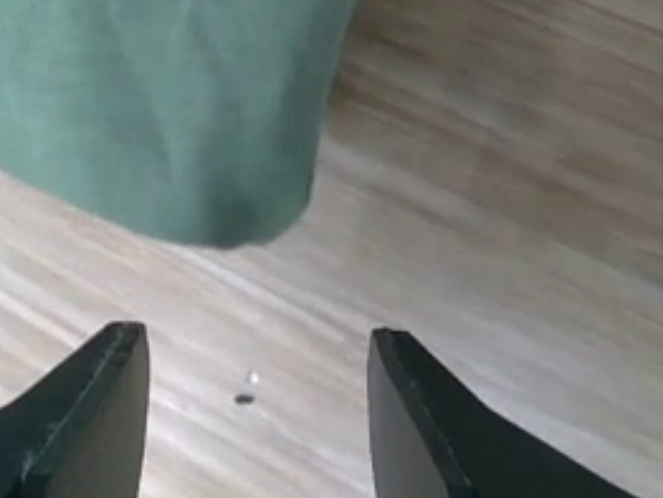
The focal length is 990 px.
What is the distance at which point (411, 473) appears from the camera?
0.10 m

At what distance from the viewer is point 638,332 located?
15.4 cm

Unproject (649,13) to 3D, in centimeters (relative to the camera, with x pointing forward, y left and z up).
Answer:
(13.5, -4.2, 3.2)

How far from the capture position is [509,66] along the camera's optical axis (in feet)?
0.48

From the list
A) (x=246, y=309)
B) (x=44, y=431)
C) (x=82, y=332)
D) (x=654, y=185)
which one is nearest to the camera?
(x=44, y=431)

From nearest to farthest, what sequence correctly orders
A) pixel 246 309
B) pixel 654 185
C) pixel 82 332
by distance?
pixel 654 185
pixel 246 309
pixel 82 332

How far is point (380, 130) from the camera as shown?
159mm

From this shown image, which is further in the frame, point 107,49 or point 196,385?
point 196,385

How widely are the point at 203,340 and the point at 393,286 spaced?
0.147 feet

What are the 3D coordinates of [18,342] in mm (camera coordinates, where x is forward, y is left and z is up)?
(220, 71, -21)

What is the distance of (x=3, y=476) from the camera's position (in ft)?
0.28

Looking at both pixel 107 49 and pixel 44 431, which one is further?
pixel 107 49

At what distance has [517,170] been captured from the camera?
0.15 metres

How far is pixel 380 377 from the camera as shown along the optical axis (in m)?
0.13

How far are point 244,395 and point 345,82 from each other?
0.07 m

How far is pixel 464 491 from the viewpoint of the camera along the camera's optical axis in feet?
0.28

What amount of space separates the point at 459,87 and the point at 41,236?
98 mm

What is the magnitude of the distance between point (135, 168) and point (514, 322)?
66 mm

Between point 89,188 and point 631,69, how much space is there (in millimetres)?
86

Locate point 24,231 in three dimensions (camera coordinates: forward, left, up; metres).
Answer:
(0.205, 0.065, 0.004)

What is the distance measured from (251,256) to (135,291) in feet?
0.10

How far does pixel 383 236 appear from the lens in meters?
0.17

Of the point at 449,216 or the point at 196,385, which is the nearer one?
the point at 449,216
